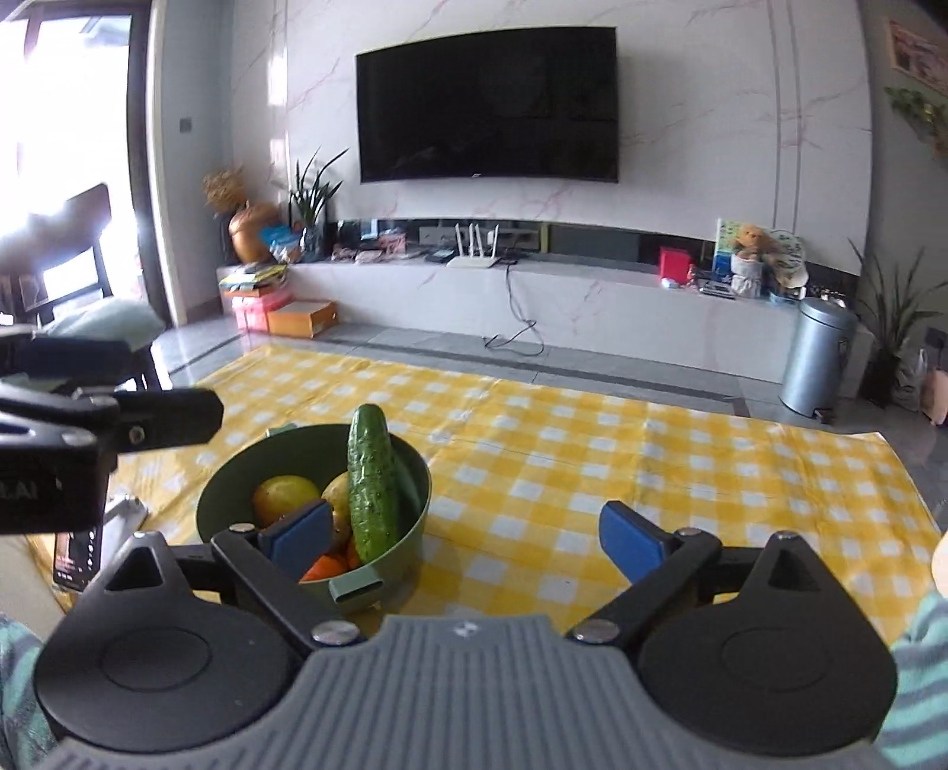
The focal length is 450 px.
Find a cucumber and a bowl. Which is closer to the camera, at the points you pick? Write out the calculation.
Cucumber: pixel (373, 490), depth ≈ 32.5 cm
Bowl: pixel (311, 453), depth ≈ 41.8 cm
Compare the depths: 32.5 < 41.8
Closer: cucumber
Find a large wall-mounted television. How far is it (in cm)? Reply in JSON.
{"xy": [505, 102], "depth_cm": 157.9}
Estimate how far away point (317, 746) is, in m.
0.03
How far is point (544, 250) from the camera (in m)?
1.95
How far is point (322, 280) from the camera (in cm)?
213.6
